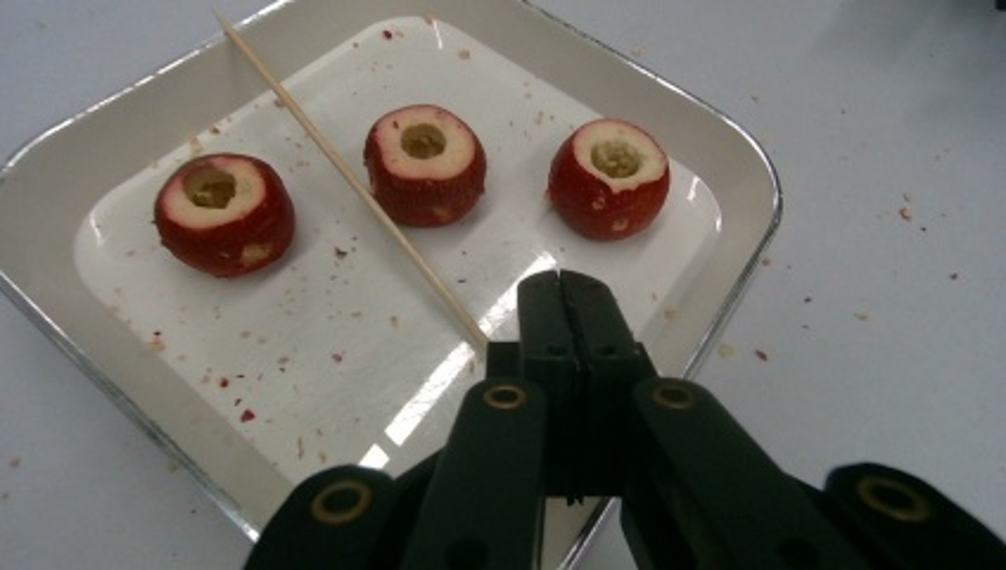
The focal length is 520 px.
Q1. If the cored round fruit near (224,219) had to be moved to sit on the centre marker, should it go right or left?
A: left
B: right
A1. B

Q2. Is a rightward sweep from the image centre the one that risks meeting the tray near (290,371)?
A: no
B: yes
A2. A

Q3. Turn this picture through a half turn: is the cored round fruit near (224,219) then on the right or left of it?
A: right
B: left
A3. A

